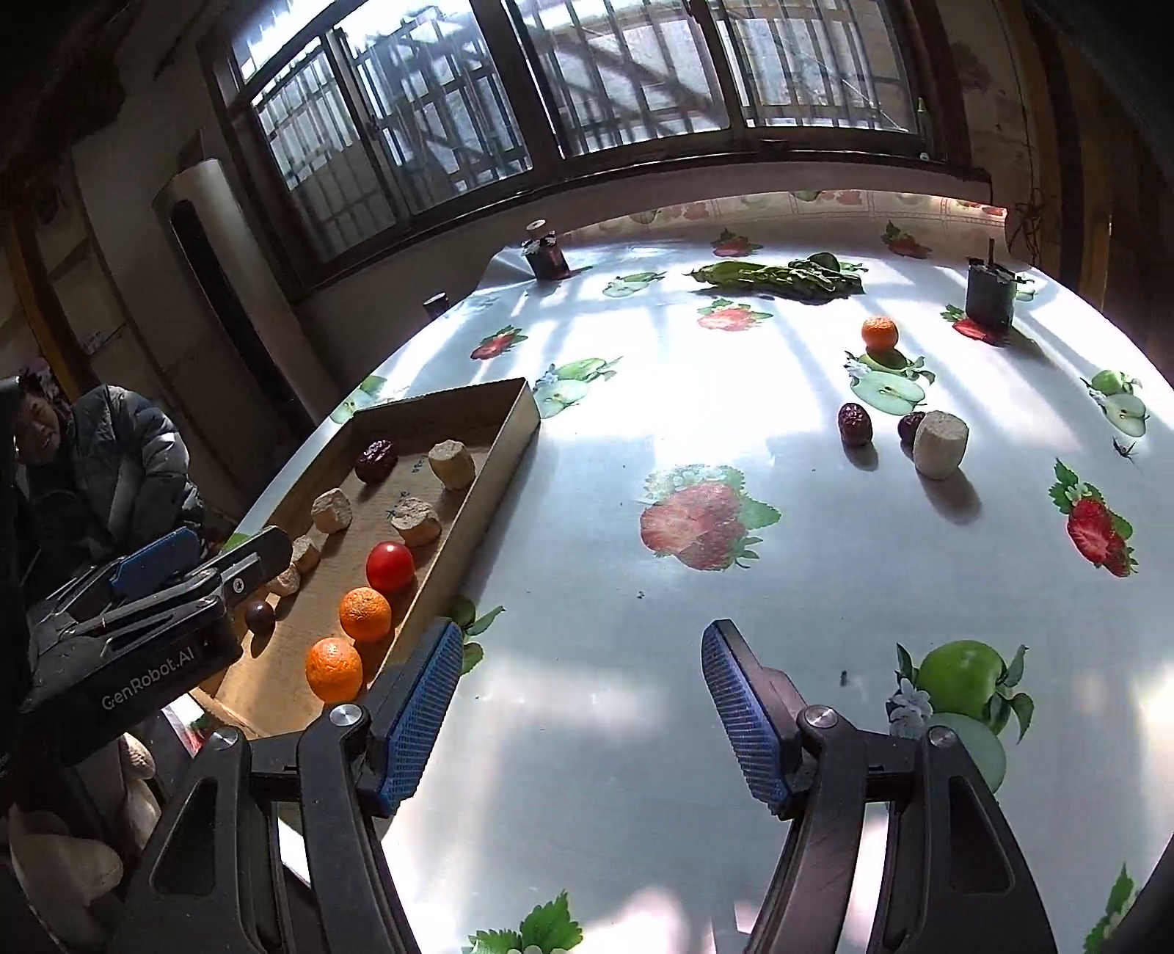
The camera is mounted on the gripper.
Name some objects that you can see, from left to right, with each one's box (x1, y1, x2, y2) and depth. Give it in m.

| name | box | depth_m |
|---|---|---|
| cardboard box tray | [192, 379, 539, 738] | 0.223 |
| orange fruit | [305, 636, 364, 704] | 0.191 |
| white cylindrical food piece | [311, 488, 352, 534] | 0.300 |
| orange fruit | [339, 586, 392, 643] | 0.215 |
| dried red date | [354, 440, 398, 484] | 0.342 |
| red tomato | [365, 542, 415, 594] | 0.237 |
| white cylindrical food piece | [389, 497, 442, 547] | 0.264 |
| white cylindrical food piece | [429, 440, 476, 490] | 0.288 |
| green leafy vegetable | [690, 252, 864, 305] | 0.367 |
| orange fruit | [861, 316, 899, 352] | 0.277 |
| white cylindrical food piece | [913, 411, 969, 480] | 0.179 |

